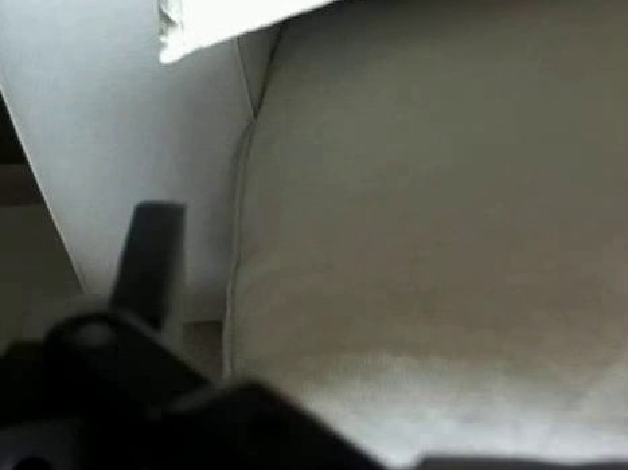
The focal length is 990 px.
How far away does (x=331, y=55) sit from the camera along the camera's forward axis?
0.851 metres

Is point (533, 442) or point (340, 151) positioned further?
point (340, 151)

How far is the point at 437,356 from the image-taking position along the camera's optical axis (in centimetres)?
67.2

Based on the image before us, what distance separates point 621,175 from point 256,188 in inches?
11.21

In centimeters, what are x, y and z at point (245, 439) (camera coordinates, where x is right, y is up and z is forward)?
(-0.6, -1.9, 9.2)

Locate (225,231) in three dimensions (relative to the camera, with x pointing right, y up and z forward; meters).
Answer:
(-0.088, 0.004, 0.965)

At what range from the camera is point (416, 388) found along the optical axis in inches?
26.53

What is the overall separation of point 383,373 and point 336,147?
199 mm

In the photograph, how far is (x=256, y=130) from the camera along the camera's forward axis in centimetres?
85.6

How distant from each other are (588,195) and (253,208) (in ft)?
0.849

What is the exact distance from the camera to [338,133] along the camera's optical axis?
79.4cm

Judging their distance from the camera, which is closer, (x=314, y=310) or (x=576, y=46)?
(x=314, y=310)

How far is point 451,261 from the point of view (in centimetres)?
69.7

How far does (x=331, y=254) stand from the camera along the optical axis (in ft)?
2.383

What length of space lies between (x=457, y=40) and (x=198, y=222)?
0.309 m

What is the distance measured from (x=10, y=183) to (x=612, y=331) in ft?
3.951

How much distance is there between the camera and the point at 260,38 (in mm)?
866

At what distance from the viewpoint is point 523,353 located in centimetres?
66.5

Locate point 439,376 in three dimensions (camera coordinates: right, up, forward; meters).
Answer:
(0.082, -0.093, 0.671)

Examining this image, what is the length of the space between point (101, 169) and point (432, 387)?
41.3 centimetres
